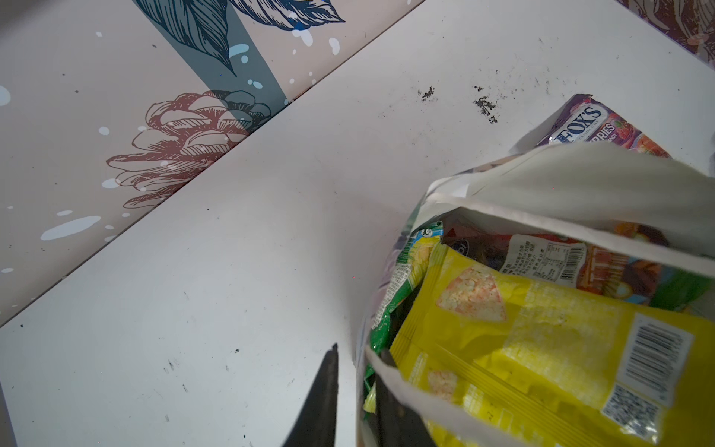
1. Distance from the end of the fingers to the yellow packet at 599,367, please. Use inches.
4.8in
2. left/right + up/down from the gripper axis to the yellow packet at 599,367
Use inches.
right by 4.7in and down by 1.0in
